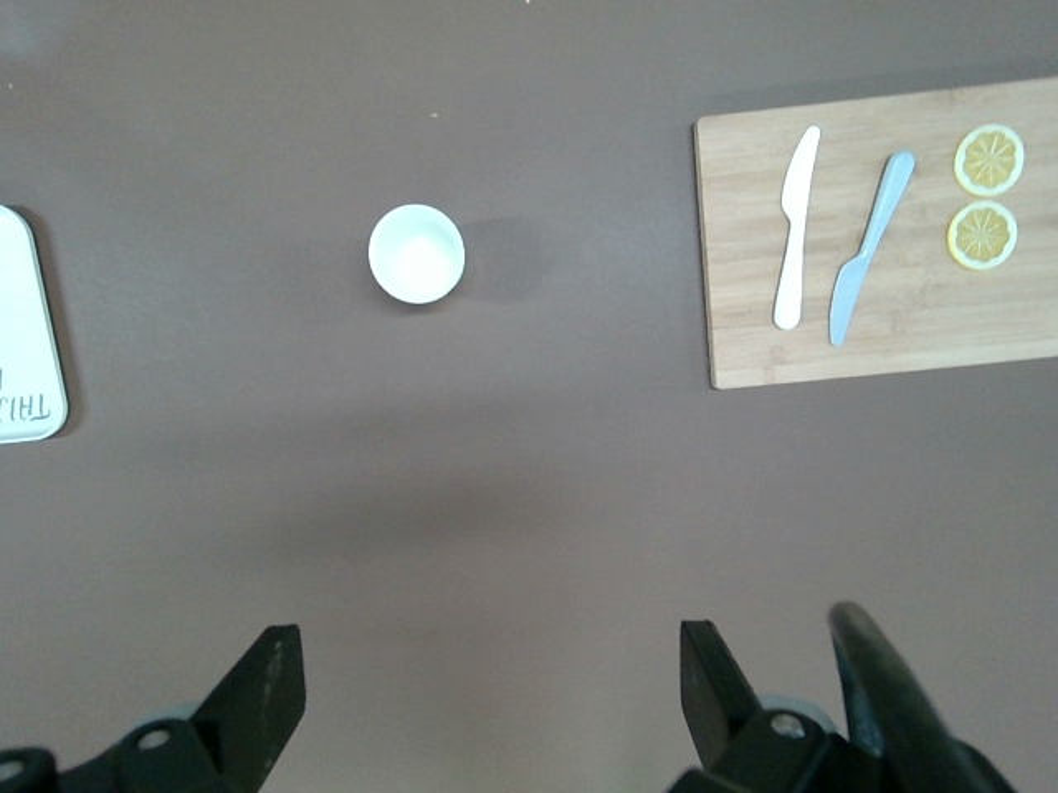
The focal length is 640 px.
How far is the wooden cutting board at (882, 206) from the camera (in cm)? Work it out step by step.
True span: about 23.5 cm
Edges: (872, 100), (898, 370)
Span in pixels = sqrt((898 - 872)^2 + (370 - 100)^2) = 271 px
Depth = focal length * true span / span in pixels = 640 * 23.5 / 271 = 55.5 cm
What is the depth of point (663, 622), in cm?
62.2
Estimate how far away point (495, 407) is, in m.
0.60
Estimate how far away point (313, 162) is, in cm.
57.5
